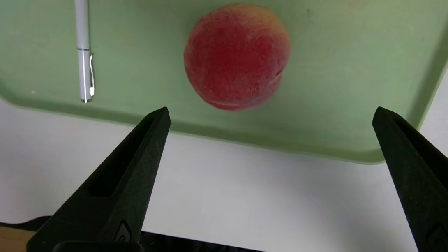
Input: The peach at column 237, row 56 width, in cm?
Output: 6.2
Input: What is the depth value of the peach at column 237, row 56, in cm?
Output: 15.2
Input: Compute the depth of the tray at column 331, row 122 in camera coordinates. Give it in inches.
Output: 9.3
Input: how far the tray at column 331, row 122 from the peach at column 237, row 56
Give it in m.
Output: 0.121
